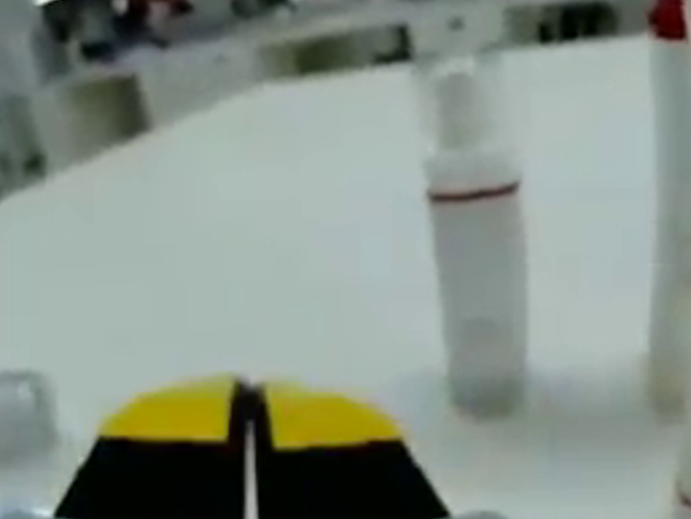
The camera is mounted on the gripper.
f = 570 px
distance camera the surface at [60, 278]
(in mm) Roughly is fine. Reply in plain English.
From the viewpoint of this photo, the surface at [60, 278] is 379 millimetres away.
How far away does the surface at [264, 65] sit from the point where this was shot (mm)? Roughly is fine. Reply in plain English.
In camera coordinates, the surface at [264, 65] has a depth of 2623 millimetres.
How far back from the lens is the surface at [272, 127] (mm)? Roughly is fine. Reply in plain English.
The range from the camera to the surface at [272, 127] is 719 millimetres.
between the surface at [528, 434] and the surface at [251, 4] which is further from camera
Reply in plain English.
Comparing how far the surface at [528, 434] and the surface at [251, 4] are from the camera, the farther is the surface at [251, 4].
